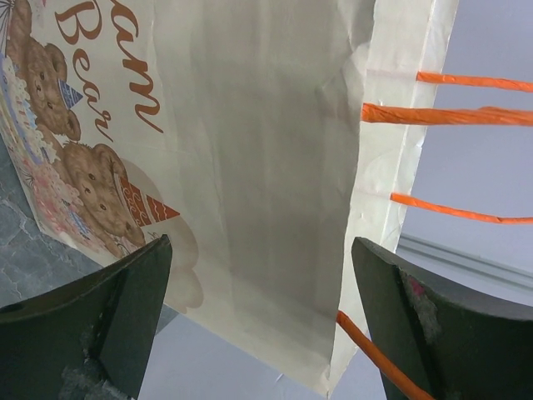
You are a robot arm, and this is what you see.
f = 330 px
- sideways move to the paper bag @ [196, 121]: 2.2 centimetres to the left
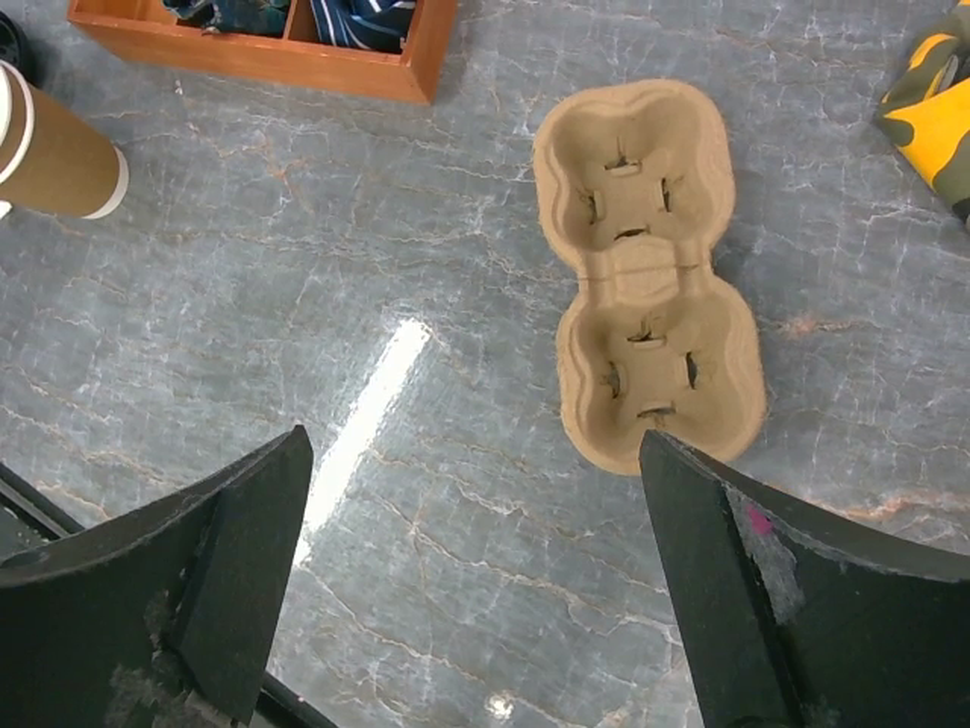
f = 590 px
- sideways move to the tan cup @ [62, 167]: 26.4 centimetres to the left
